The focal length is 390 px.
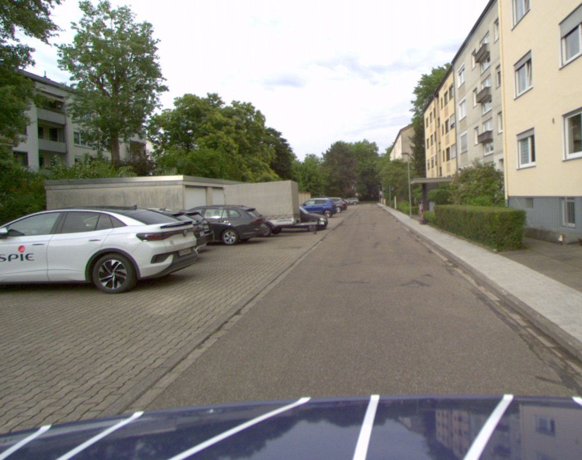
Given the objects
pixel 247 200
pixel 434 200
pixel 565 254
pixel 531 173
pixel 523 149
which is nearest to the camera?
pixel 565 254

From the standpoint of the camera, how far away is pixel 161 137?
49.1 meters

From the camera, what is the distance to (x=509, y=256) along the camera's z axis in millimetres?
8501

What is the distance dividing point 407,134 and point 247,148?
94.7 ft

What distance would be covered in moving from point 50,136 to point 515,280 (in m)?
46.7

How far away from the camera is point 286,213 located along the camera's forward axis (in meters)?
18.0

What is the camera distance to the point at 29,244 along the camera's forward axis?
8.36 meters

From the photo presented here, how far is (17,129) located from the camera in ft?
73.6

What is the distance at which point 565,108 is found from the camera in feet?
32.2

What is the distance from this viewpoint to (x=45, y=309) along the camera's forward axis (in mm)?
8063

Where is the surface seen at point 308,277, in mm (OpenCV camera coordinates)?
(509, 1025, 8876)

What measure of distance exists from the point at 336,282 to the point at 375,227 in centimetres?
1386

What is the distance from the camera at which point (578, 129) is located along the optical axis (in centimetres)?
1018

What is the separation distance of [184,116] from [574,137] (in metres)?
41.5

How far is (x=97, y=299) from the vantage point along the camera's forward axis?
332 inches

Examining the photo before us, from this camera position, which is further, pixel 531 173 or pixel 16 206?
pixel 16 206

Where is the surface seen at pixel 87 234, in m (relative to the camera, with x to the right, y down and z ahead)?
(-3.51, 0.04, 8.18)

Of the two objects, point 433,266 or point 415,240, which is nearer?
point 433,266

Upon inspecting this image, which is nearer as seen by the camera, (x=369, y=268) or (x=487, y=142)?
(x=369, y=268)

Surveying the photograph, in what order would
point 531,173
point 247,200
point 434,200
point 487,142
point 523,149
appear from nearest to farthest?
point 531,173 → point 523,149 → point 247,200 → point 434,200 → point 487,142

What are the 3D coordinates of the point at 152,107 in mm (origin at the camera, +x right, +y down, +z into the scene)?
(-11598, -10977, 37644)

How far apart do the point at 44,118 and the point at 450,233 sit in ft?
131

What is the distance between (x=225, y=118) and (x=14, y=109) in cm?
2463
